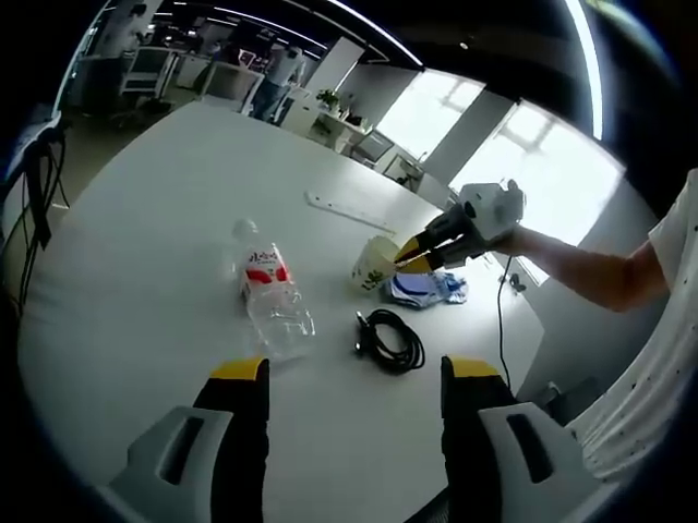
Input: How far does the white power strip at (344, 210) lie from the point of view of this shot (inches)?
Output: Roughly 22.3 inches from the viewpoint.
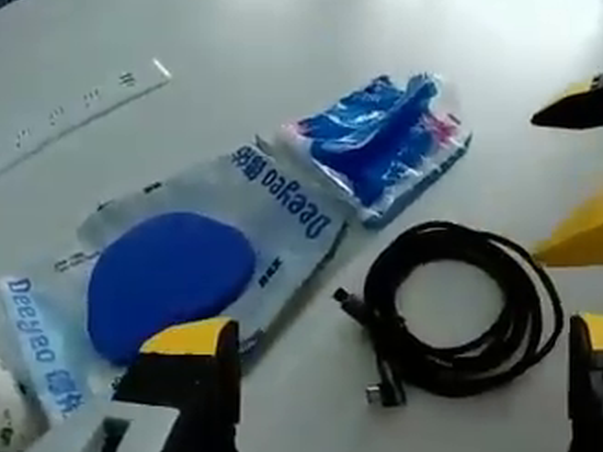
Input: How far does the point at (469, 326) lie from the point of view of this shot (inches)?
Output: Roughly 7.9 inches from the viewpoint.
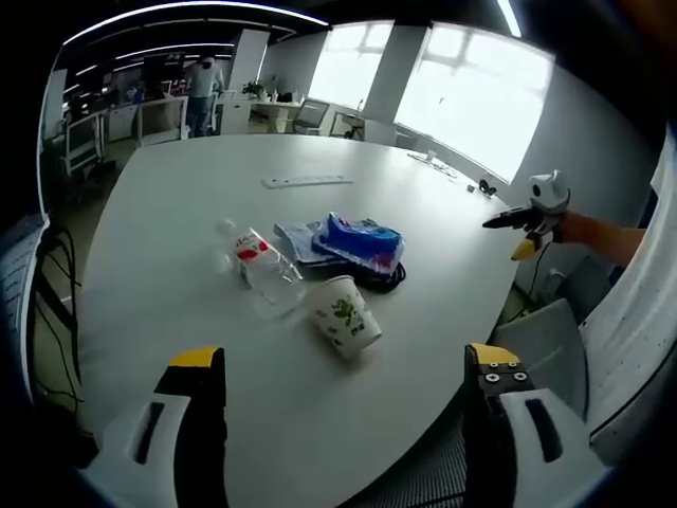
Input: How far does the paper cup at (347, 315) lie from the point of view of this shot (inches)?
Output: Roughly 9.3 inches from the viewpoint.
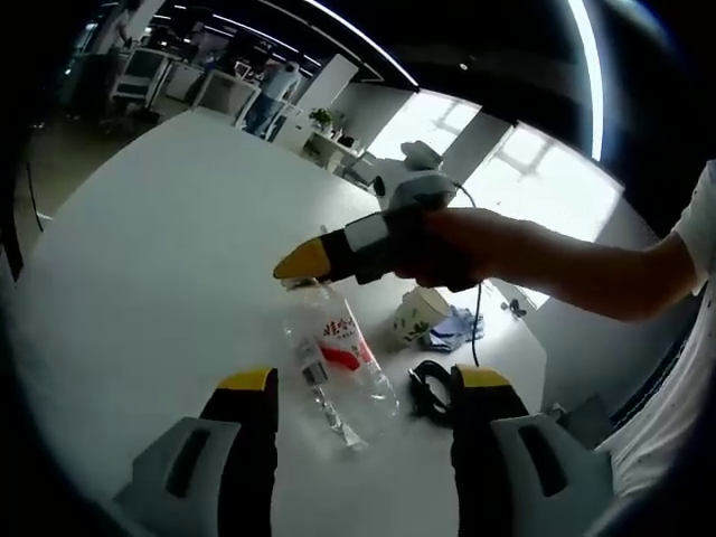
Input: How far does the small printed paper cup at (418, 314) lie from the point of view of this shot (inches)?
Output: Roughly 11.8 inches from the viewpoint.
